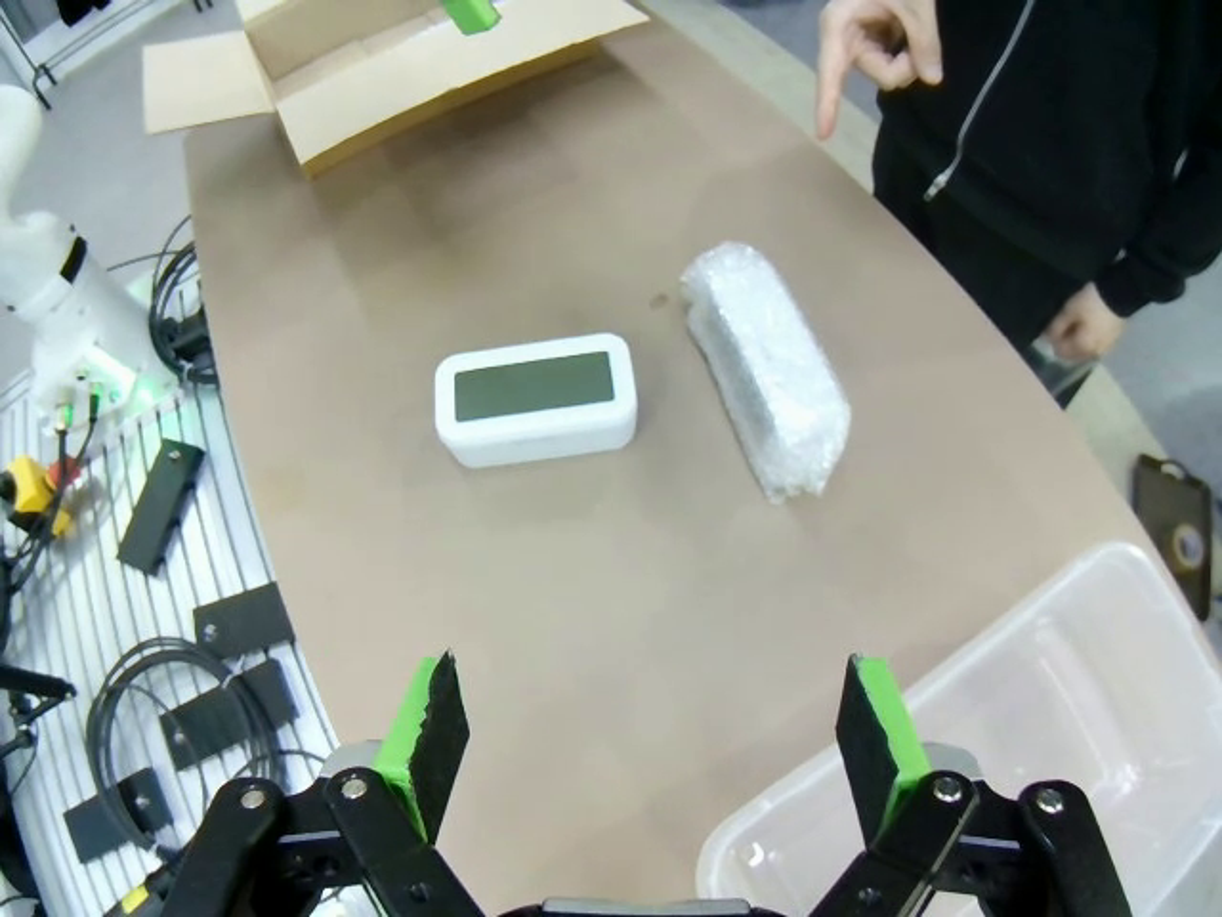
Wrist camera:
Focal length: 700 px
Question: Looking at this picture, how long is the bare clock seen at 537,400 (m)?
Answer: 0.124 m

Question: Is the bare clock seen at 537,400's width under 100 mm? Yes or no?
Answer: yes

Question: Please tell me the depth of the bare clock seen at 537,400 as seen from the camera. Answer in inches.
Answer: 16.4 in

